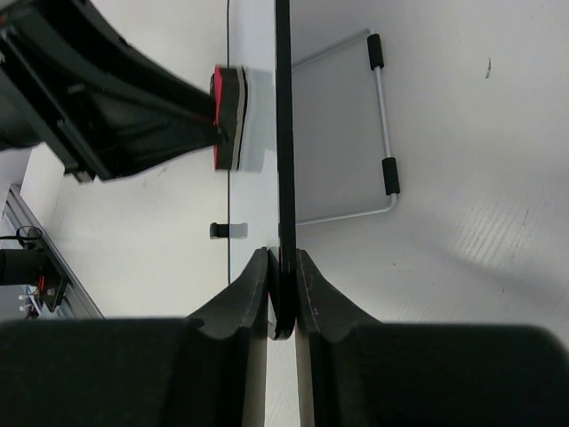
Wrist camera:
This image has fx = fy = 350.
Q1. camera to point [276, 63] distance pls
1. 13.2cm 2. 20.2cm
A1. 1. 13.2cm

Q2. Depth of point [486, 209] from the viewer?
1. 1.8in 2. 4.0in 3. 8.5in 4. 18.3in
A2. 3. 8.5in

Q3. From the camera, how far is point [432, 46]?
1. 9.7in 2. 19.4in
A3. 1. 9.7in

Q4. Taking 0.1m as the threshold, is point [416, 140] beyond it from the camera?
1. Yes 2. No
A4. 1. Yes

